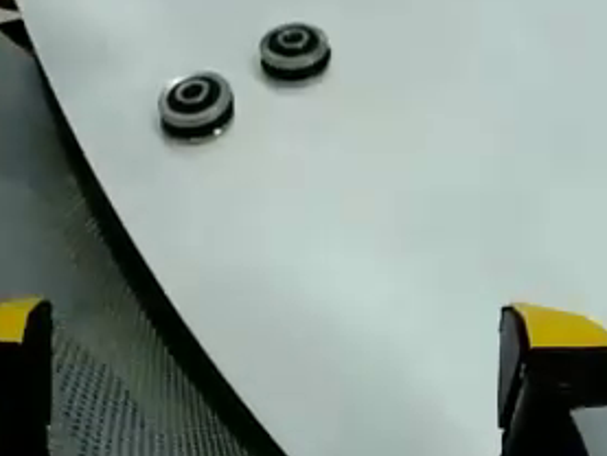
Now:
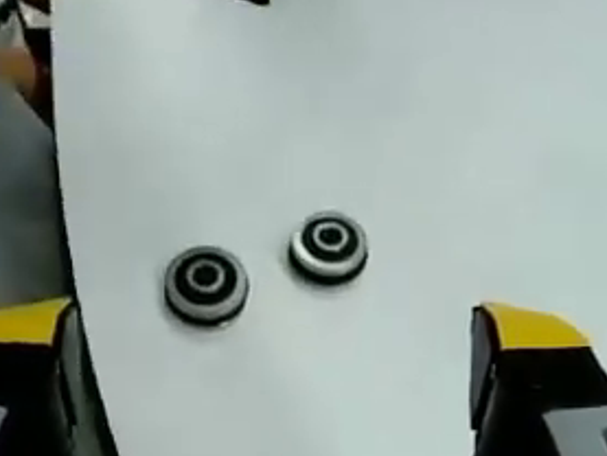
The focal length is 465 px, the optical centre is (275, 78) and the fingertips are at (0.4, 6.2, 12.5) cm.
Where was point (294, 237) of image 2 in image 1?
[262, 47]
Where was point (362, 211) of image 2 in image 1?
[317, 25]
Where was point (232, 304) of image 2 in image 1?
[220, 108]
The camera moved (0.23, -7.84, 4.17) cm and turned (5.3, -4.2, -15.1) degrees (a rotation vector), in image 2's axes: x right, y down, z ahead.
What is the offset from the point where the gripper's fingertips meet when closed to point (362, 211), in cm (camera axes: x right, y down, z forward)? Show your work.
Match in image 1: (317, 25)
Lens distortion: small
Corrected for the turn = (317, 25) rotated by (-5.3, 4.2, 15.1) degrees = (358, 85)
Shift in y = 85 - 211 = -126 px
Pixels from centre = 85 - 78 = 7 px
Depth = (focal length * move down - pixels from centre * move ahead) / shift = (465 * (-7.84) - 7 * 4.17) / (-126) = (-3645.6 - 29.19) / (-126) = -3674.79 / (-126) = 29.2 cm
Right of the camera: about 5.7 cm
Down from the camera: about 8.7 cm
From the fingertips = (right, down, depth) - fingertips = (5.7, 8.7, 29.2) - (0.4, 6.2, 12.5) = (5.3, 2.5, 16.7) cm
Is that point where the fingertips would close? no
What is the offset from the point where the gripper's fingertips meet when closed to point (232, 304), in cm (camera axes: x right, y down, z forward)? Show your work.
Match in image 1: (220, 108)
Lens distortion: too large to triangulate
Depth: about 20.7 cm
Right of the camera: about -2.1 cm
Down from the camera: about 11.0 cm
From the fingertips = (right, down, depth) - fingertips = (-2.1, 11.0, 20.7) - (0.4, 6.2, 12.5) = (-2.5, 4.8, 8.2) cm
Is that point where the fingertips would close? no
